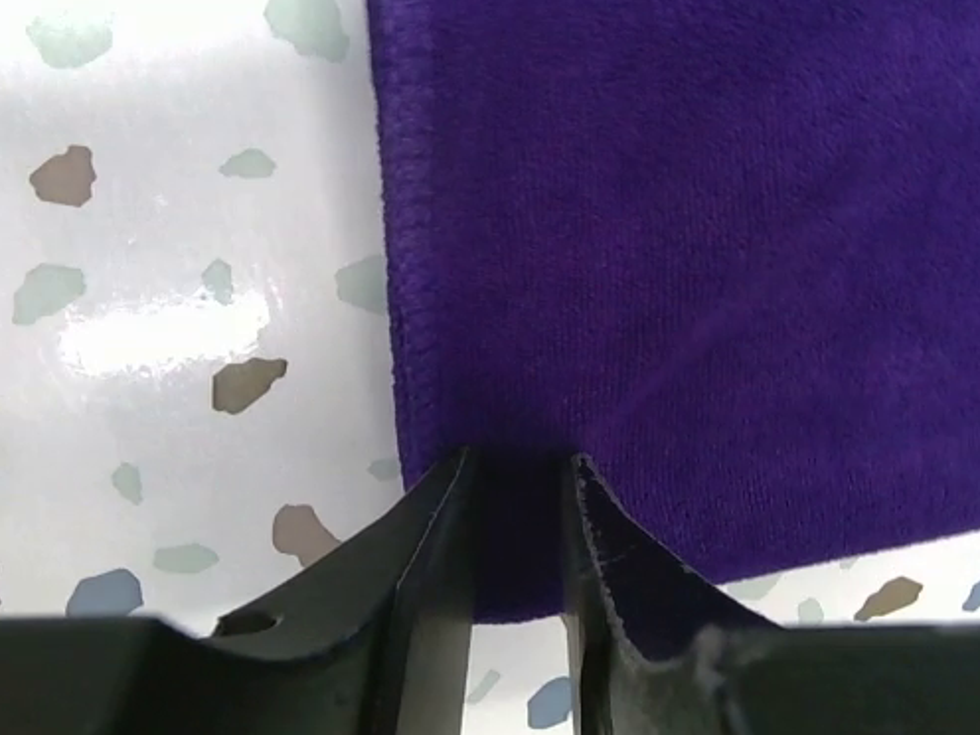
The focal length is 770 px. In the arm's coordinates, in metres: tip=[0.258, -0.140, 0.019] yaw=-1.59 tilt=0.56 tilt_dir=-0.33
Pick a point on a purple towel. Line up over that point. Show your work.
Purple towel: pixel (781, 155)
Spot straight below the gripper: (515, 459)
Offset right in the picture ~ 0.052 m
Offset up in the picture ~ 0.058 m
Picture right, in the arm's axes = (cos(yaw), sin(yaw)) = (cos(-1.59), sin(-1.59)) = (-0.019, -1.000)
Picture up, in the arm's axes = (-sin(yaw), cos(yaw)) = (1.000, -0.019)
Move = offset right * picture right + offset up * picture up = 0.052 * (-0.019, -1.000) + 0.058 * (1.000, -0.019) = (0.057, -0.053) m
Target = tip + move = (0.258, -0.140) + (0.057, -0.053) = (0.315, -0.193) m
Distance to move = sqrt(0.057**2 + (-0.053)**2) = 0.078 m
Lined up to begin with (within 0.02 m)? 0.078 >= 0.02, so no
